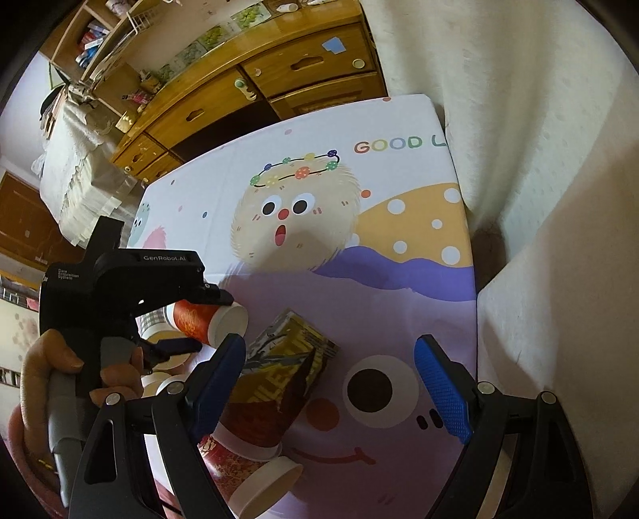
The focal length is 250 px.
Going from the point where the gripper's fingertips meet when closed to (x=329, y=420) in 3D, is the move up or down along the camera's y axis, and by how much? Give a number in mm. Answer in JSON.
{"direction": "down", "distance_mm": 97}

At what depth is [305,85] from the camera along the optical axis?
23.12 inches

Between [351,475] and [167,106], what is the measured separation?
42.71 inches

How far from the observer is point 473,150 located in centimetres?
18.0

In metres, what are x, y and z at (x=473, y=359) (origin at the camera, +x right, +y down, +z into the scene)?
(0.121, 0.071, 0.168)

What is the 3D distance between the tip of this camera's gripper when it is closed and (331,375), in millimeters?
97

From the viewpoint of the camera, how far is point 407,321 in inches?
7.85

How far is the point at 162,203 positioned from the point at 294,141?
32.8cm

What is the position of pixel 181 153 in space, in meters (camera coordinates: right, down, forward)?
(-0.649, -0.535, 0.856)

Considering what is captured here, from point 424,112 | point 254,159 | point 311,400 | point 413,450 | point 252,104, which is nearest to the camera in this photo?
point 413,450

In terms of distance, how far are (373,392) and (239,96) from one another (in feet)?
2.833

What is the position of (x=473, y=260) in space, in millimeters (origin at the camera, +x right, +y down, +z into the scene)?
(142, -13, 209)

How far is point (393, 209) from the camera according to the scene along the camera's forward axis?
0.231 metres

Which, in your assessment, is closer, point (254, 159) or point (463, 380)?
point (463, 380)

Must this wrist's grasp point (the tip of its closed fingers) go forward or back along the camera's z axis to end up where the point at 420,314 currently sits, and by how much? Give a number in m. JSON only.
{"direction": "forward", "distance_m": 0.067}

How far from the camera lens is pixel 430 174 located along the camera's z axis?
226 mm

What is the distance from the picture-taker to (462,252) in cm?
19.5

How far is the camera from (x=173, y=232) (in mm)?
369

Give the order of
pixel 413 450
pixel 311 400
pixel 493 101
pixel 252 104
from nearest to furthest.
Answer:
pixel 493 101 < pixel 413 450 < pixel 311 400 < pixel 252 104

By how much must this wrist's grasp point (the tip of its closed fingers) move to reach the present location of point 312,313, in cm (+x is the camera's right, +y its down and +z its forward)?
(-1.6, 0.1, 10.4)

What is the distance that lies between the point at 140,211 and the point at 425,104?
648 millimetres

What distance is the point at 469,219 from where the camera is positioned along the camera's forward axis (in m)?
0.212

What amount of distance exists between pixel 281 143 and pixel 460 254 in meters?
0.288

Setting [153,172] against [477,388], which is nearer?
[477,388]

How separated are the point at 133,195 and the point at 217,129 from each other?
780 millimetres

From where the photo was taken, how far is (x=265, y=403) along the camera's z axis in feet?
0.476

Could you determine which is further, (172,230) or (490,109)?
(172,230)
